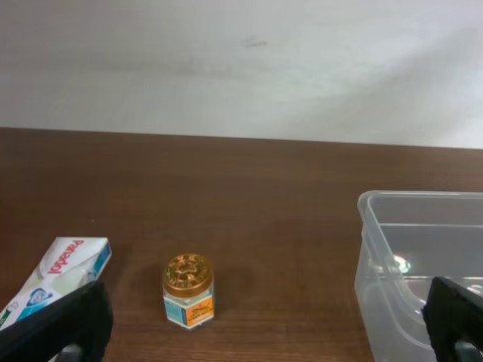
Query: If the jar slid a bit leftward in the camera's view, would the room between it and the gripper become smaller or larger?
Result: larger
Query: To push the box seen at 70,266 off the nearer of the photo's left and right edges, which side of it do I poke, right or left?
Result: right
